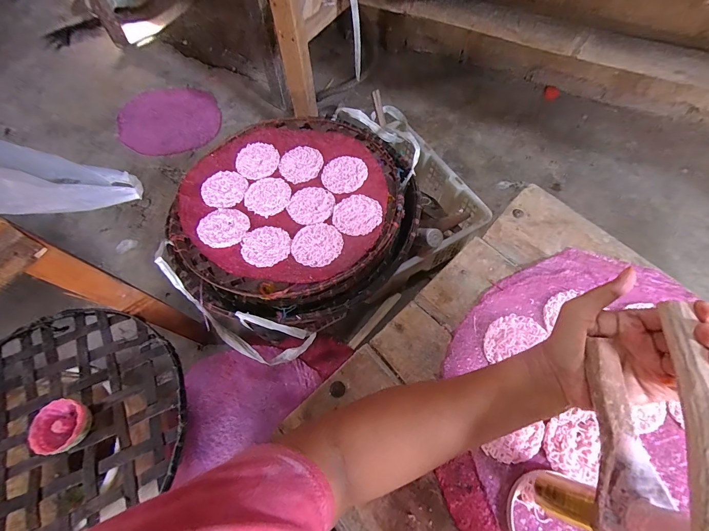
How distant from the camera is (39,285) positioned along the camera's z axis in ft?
2.395

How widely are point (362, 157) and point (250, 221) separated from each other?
23.4cm

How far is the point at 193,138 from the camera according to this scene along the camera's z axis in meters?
1.065

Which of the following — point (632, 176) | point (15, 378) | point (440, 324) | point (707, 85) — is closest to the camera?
point (440, 324)

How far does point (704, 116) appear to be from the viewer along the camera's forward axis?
1015 millimetres

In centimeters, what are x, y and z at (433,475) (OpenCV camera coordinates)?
(8.2, 22.0, 34.1)

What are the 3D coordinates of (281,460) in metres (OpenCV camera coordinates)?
(-0.054, 0.146, 0.244)

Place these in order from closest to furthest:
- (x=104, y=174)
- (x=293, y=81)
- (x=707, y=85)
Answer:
(x=104, y=174)
(x=707, y=85)
(x=293, y=81)

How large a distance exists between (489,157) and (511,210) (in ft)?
2.004

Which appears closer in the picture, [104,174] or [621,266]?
[104,174]

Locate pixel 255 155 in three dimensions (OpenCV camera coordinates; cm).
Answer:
(-19.0, -21.3, 62.8)

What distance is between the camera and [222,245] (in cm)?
52.5

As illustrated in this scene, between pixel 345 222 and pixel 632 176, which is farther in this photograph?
pixel 632 176

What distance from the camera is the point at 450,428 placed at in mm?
284

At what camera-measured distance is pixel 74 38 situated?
55.49 inches

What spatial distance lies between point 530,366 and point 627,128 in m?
1.171

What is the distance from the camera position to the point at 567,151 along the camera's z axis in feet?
3.307

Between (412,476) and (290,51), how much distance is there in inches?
33.48

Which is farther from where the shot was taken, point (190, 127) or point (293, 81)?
point (190, 127)

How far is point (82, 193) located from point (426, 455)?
14.70 inches

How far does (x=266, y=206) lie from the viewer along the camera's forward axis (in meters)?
0.572

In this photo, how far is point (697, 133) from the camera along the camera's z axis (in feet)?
3.376

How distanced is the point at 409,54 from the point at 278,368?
1249 millimetres
